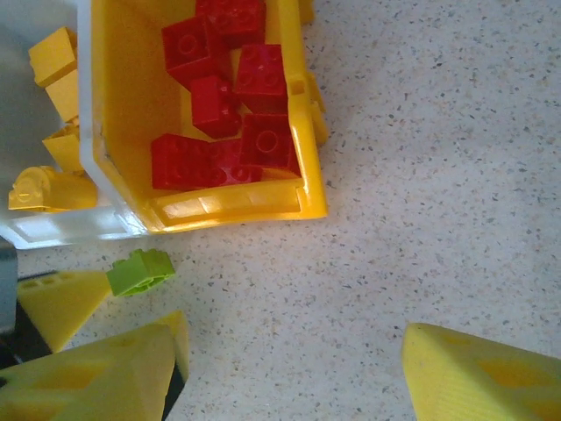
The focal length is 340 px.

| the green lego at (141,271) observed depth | 23 cm |
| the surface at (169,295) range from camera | 26 cm |
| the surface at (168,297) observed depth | 26 cm |
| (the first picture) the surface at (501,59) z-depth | 21 cm |
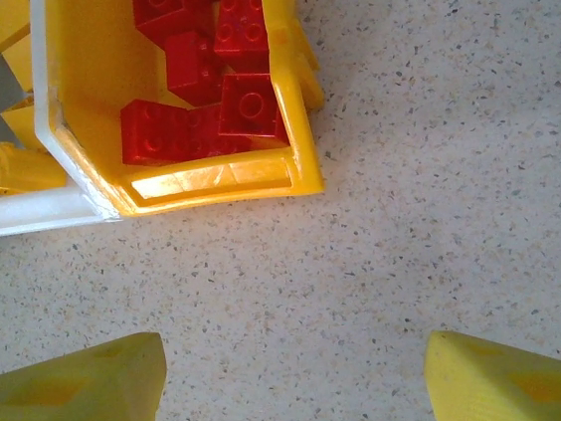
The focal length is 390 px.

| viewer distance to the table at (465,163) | 20 cm |
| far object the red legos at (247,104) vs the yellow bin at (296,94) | The red legos |
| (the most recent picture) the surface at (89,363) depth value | 7 cm |
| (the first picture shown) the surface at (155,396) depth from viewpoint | 8 cm |
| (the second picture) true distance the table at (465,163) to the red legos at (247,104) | 12 cm |
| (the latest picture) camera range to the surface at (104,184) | 21 cm |
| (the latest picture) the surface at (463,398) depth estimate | 7 cm |
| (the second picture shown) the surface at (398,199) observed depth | 21 cm |
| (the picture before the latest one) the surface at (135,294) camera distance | 26 cm |
